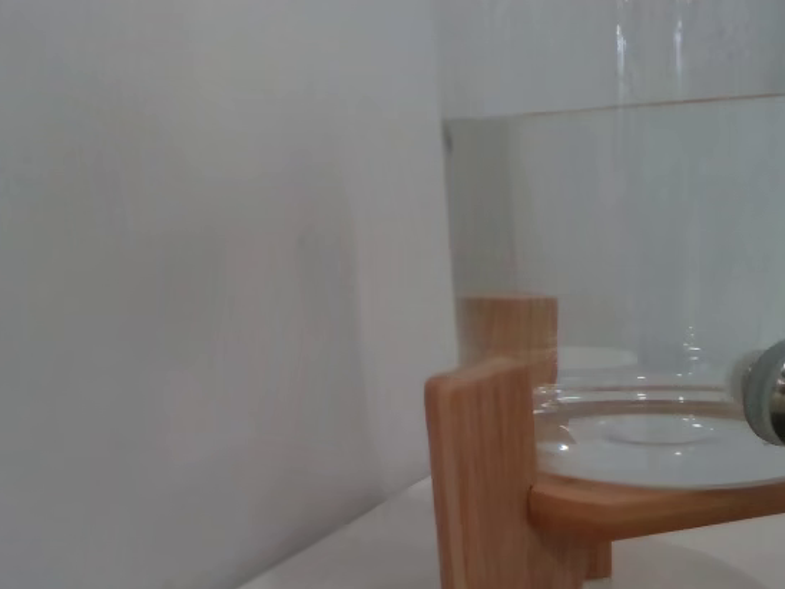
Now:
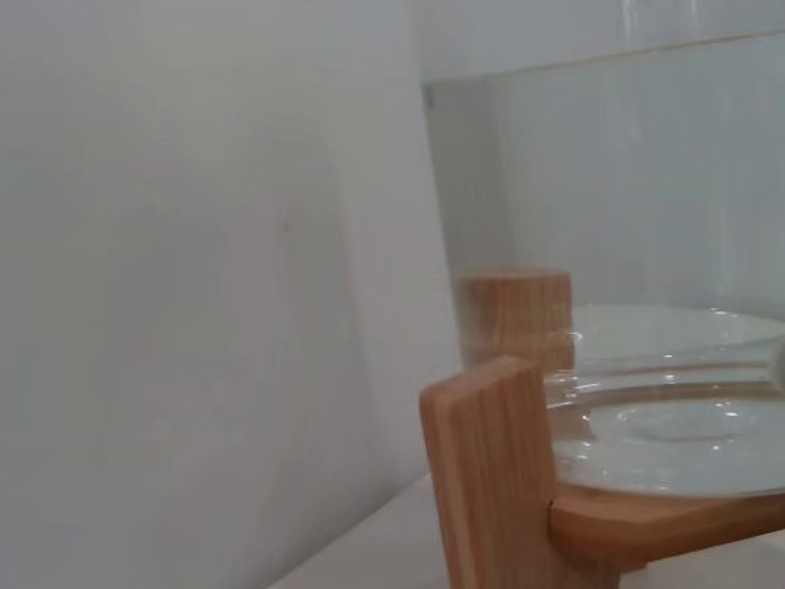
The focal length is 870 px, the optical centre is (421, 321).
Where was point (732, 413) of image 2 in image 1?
[694, 425]
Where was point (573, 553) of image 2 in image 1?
[548, 534]
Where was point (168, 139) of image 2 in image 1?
[206, 156]
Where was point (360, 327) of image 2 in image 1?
[362, 342]
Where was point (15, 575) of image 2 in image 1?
[36, 538]
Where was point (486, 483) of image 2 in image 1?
[477, 463]
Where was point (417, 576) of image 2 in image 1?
[400, 573]
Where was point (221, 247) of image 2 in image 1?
[244, 256]
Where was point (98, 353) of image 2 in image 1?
[128, 342]
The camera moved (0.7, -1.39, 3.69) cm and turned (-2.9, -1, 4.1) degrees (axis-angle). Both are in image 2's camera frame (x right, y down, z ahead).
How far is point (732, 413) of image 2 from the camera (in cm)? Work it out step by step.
Same point in image 1: (694, 425)
Lens distortion: small
Corrected for the turn = (694, 425) rotated by (2.9, 1, -4.1) degrees = (715, 361)
Parallax in y = 361 − 413 = -52 px
Pixels from centre = 361 − 321 = 40 px
Depth = (focal length × move down − pixels from centre × move ahead) ÷ parallax = (870 × (-1.39) − 40 × 3.69) ÷ (-52) = (-1209.3 − 147.6) ÷ (-52) = -1356.9 ÷ (-52) = 26.1 cm
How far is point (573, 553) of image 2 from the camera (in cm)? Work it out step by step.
Same point in image 1: (548, 534)
Lens distortion: small
Corrected for the turn = (548, 534) rotated by (2.9, 1, -4.1) degrees = (575, 478)
Parallax in y = 478 − 553 = -75 px
Pixels from centre = 478 − 321 = 157 px
Depth = (focal length × move down − pixels from centre × move ahead) ÷ parallax = (870 × (-1.39) − 157 × 3.69) ÷ (-75) = (-1209.3 − 579.33) ÷ (-75) = -1788.63 ÷ (-75) = 23.8 cm
